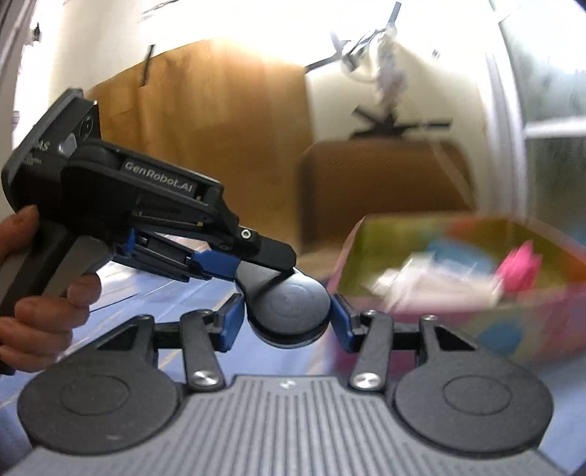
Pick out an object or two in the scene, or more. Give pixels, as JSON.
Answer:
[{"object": "pink box", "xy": [452, 320]}, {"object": "black pod", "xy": [288, 306]}]

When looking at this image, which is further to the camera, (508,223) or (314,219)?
(314,219)

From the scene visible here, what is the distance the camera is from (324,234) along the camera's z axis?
52.0 centimetres

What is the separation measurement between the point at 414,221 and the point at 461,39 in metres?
0.478

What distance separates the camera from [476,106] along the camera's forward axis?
450mm

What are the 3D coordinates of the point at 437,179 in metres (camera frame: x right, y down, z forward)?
(0.287, -0.102, 0.451)

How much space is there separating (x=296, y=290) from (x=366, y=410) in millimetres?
100

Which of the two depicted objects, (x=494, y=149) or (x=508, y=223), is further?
(x=494, y=149)

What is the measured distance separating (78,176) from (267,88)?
0.496 meters

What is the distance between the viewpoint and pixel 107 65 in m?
0.543

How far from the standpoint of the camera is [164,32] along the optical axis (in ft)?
1.650

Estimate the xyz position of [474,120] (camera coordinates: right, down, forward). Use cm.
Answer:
(42.3, -25.3, 46.0)

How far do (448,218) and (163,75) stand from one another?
2.227ft

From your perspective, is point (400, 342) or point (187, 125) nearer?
point (400, 342)

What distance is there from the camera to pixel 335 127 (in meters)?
0.509

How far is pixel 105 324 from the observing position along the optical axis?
31.1 centimetres

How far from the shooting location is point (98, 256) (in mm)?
110

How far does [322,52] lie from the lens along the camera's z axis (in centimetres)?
47.2
